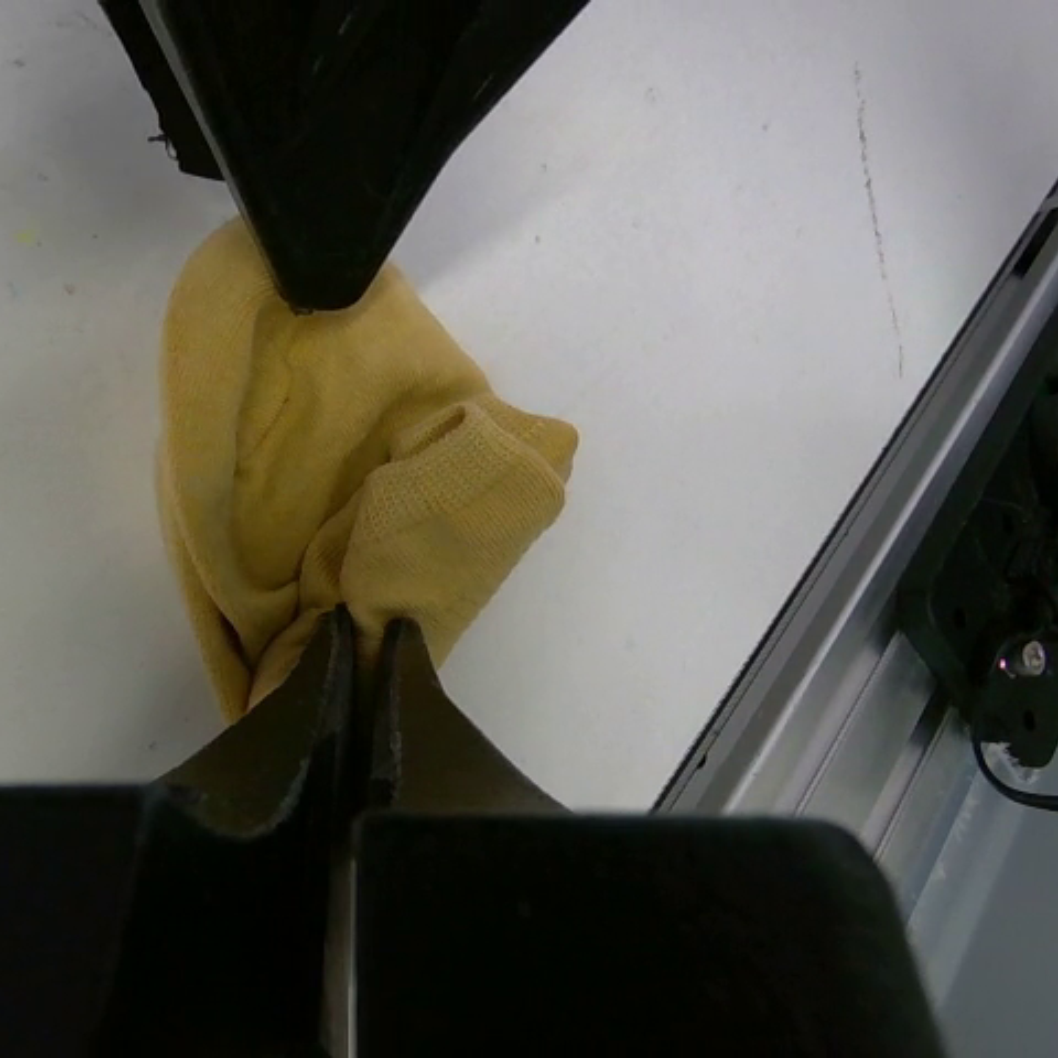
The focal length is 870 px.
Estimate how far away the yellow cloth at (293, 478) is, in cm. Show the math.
Real size ≈ 6.6 cm
Opposite edges: (163, 362), (463, 629)
Size in the image = √((463 − 163)² + (629 − 362)²) = 402 px
Distance = focal length × real size ÷ size in the image = 870 × 6.6 ÷ 402 = 14.3 cm
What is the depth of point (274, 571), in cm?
14.8
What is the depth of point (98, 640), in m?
0.14
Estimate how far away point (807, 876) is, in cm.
3.2
